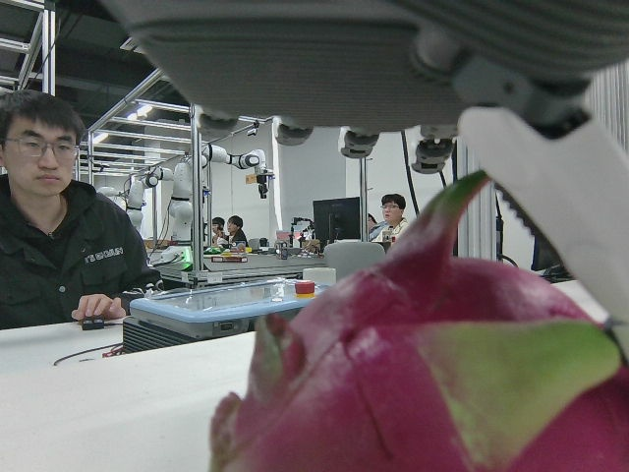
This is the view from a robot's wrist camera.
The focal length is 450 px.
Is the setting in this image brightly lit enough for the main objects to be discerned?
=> Yes, adequately lit
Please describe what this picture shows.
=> A robotic hand is positioned close to a dragon fruit on a white table, with a man in glasses and dark clothing to the left and robot arms, metal frames and other people in the background.
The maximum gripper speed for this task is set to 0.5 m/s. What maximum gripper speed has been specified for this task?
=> 0.5 m/s
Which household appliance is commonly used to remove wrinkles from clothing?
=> An iron
The fruit at pixel (423, 384) closer than 14 centimetres to the lens?
=> yes
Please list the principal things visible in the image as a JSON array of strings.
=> ["dragon fruit", "robotic hand", "man wearing glasses", "white table", "robot arms", "metal frames", "monitor", "people in the background"]
